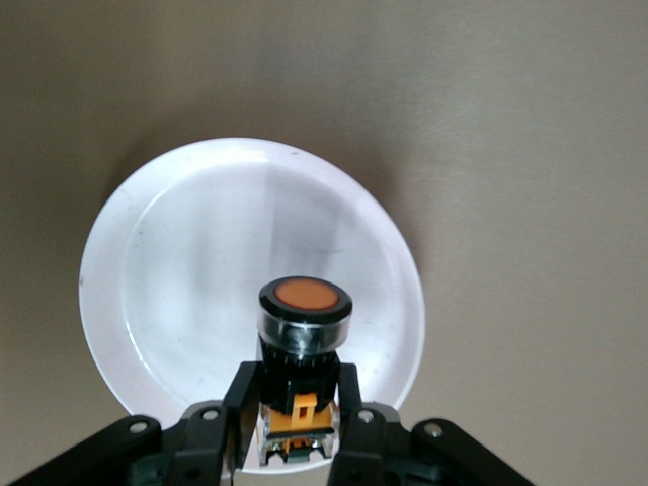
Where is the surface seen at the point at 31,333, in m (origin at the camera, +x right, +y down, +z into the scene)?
(-0.186, 0.056, 0.244)

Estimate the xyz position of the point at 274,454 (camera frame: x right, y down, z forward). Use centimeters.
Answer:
(-1.9, 7.8, 14.4)

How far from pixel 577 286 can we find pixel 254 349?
178 millimetres

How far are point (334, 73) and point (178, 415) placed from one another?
0.213 meters

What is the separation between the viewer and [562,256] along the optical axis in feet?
0.651

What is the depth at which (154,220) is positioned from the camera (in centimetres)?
21.5

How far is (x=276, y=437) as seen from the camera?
141mm

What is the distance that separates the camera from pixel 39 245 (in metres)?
0.231

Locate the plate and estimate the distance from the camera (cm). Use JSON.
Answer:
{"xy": [192, 263], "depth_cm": 21.9}

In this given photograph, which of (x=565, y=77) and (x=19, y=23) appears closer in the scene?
(x=565, y=77)

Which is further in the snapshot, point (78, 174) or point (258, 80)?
point (78, 174)

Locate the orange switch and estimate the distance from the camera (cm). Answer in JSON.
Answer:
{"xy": [302, 344], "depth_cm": 13.4}

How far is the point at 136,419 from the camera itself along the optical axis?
11.3 centimetres

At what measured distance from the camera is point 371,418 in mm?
116

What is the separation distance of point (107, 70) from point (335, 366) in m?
0.191

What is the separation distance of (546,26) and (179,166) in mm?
187

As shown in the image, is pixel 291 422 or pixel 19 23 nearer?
pixel 291 422

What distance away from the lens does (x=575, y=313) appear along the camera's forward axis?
0.204 meters

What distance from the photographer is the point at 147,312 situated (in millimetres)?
229
